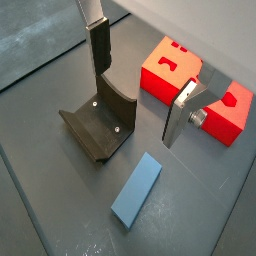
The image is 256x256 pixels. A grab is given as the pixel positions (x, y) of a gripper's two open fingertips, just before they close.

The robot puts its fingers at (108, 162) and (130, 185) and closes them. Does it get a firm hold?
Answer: No

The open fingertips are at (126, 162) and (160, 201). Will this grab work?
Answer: Yes

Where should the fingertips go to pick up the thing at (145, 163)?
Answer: [[124, 177], [151, 205]]

